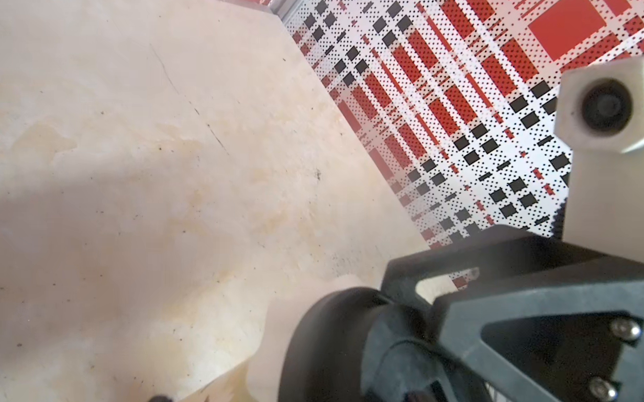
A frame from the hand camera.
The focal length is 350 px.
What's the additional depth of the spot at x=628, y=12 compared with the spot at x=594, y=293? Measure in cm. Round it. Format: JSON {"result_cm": 43}
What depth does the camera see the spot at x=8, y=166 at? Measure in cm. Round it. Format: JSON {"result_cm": 22}
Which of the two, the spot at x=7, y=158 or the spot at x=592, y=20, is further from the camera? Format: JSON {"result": "spot at x=592, y=20"}
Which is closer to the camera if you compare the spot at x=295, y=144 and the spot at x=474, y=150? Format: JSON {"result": "spot at x=295, y=144"}
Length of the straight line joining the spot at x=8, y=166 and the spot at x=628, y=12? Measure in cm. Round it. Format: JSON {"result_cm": 76}
